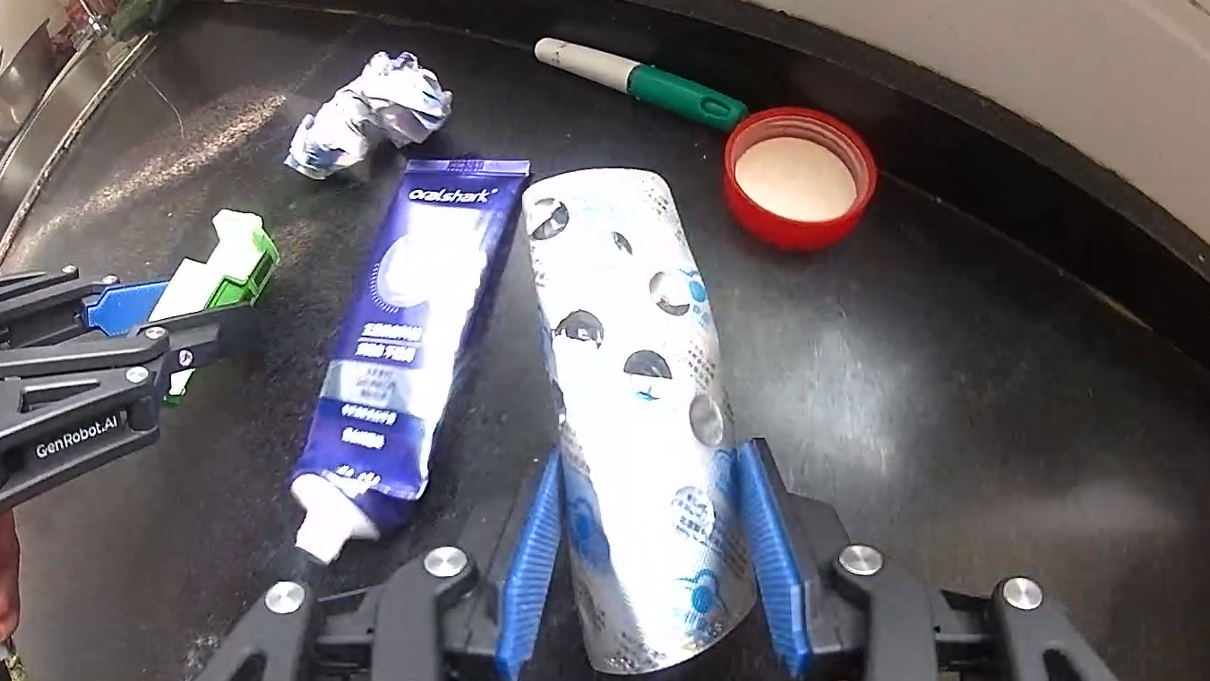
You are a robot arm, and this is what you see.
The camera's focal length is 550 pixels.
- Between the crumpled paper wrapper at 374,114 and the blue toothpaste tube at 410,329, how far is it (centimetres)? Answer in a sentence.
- A straight line from the blue toothpaste tube at 410,329 to the crumpled paper wrapper at 374,114 would be 9.4 centimetres long.
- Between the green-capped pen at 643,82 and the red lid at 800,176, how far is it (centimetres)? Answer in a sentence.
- A straight line from the red lid at 800,176 to the green-capped pen at 643,82 would be 7.2 centimetres long.
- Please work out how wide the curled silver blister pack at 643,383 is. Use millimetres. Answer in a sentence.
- Width-wise, the curled silver blister pack at 643,383 comes in at 37 millimetres.
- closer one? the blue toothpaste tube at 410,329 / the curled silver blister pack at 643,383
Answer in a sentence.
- Looking at the blue toothpaste tube at 410,329 and the curled silver blister pack at 643,383, what sits nearer the lens is the curled silver blister pack.
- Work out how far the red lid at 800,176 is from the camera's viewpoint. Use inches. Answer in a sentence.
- The distance between the lens and the red lid at 800,176 is 6.8 inches.
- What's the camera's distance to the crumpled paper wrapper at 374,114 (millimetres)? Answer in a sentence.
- The crumpled paper wrapper at 374,114 appears at a camera distance of 185 millimetres.
